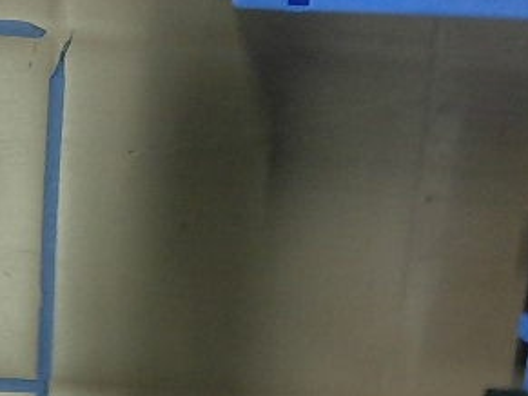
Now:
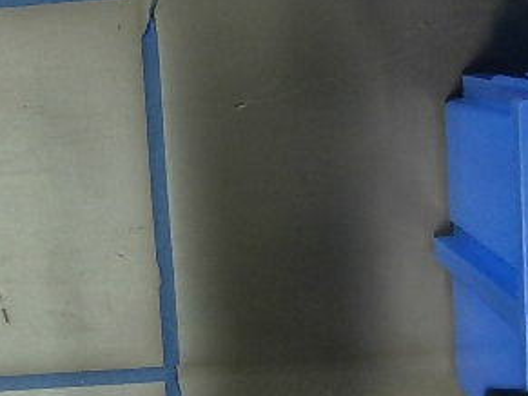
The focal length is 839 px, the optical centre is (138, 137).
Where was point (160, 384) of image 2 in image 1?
[31, 395]
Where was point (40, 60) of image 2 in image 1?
out of view
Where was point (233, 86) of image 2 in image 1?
[129, 134]
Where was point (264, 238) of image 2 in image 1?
[139, 275]
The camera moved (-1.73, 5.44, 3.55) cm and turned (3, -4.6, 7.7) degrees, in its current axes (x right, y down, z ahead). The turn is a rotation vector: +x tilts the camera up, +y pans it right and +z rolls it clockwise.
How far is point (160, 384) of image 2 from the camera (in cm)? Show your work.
Same point in image 1: (31, 395)
Lens distortion: small
Corrected for the turn = (31, 395) rotated by (-3, 4.6, -7.7) degrees = (136, 450)
Shift in y = 450 − 384 = 66 px
Pixels from centre = 450 − 137 = 313 px
Depth = (focal length × move down − pixels from centre × move ahead) / shift = (839 × 5.44 − 313 × 3.55) / 66 = (4564.16 − 1111.15) / 66 = 3453.01 / 66 = 52.3 cm
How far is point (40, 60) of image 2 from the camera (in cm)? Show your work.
Same point in image 1: out of view, so can't triangulate
Depth ≈ 50.2 cm
